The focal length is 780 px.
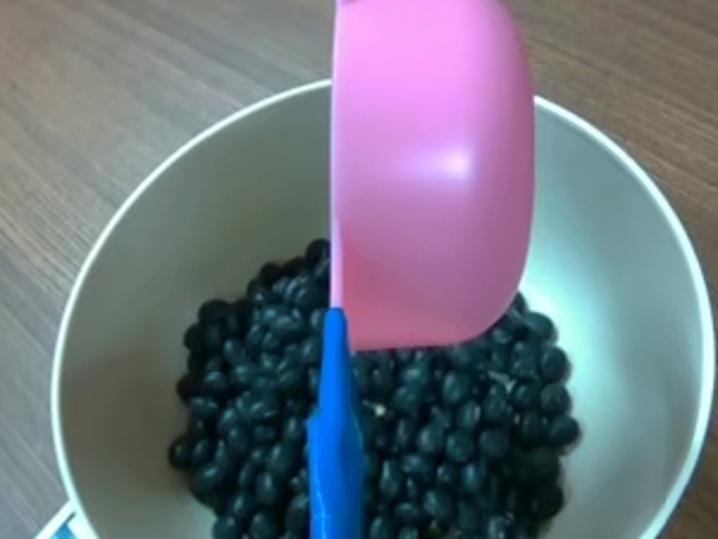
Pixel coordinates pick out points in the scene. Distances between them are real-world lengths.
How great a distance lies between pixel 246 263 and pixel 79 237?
0.439 feet

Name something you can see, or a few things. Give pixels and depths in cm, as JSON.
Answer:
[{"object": "pink scoop", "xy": [428, 158], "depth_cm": 12.8}, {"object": "bowl", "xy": [113, 351], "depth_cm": 22.5}]

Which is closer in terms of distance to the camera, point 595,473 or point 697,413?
point 697,413

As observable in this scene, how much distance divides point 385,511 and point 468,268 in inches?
4.34

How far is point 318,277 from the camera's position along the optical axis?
25.3 cm

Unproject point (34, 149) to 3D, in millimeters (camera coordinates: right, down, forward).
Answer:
(-166, -61, 396)

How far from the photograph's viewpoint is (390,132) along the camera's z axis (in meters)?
0.129

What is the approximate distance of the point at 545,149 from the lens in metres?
0.224

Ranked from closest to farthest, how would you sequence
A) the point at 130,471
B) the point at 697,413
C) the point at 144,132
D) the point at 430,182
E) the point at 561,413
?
the point at 430,182 → the point at 697,413 → the point at 130,471 → the point at 561,413 → the point at 144,132

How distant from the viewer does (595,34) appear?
1.190 feet

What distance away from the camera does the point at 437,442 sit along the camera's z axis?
8.79 inches

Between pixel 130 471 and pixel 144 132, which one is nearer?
pixel 130 471

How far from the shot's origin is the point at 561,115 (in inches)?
8.45

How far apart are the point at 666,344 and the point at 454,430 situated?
64mm

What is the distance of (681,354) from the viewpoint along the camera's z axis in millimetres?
187

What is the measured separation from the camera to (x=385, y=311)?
0.450 ft

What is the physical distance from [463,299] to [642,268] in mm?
90

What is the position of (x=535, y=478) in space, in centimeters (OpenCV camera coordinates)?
(5.2, 6.2, 22.6)
